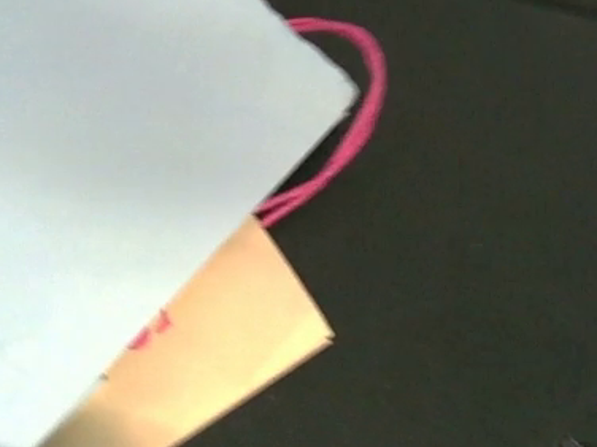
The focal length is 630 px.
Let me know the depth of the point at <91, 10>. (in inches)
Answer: 10.1
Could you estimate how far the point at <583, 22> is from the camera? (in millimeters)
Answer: 353
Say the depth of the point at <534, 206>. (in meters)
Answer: 0.307
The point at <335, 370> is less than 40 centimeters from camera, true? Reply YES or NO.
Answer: YES
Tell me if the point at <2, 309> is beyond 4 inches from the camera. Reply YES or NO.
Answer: YES
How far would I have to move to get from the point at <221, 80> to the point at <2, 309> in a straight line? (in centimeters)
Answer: 12.5
